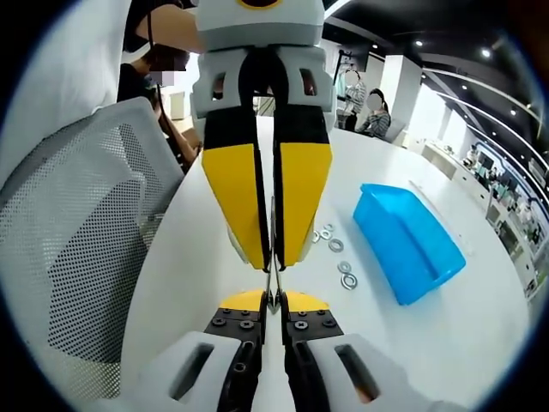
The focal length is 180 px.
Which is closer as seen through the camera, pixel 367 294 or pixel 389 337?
pixel 389 337

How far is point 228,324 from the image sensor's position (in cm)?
6.9

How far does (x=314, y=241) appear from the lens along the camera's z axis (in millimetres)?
205

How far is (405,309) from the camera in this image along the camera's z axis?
139mm

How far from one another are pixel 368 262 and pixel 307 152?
0.18 metres

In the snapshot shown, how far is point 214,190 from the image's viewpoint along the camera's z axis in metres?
0.07

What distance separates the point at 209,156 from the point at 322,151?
4.3 cm

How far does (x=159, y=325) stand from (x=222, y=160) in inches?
5.65

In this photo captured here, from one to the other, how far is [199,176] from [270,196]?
0.13m

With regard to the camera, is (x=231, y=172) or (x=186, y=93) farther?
(x=186, y=93)

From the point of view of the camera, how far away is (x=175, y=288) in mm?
135

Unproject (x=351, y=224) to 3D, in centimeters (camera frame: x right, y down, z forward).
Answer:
(10.7, 2.1, 23.9)

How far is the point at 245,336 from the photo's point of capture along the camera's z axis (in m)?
0.06

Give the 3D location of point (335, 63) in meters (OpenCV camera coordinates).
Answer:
(0.653, -1.576, 1.407)

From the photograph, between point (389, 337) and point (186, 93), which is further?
point (186, 93)

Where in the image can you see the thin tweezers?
(272, 279)

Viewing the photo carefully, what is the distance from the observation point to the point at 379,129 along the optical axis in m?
1.79

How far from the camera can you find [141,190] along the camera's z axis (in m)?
0.20

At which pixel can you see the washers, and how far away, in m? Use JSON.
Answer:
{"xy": [335, 245], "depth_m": 0.205}
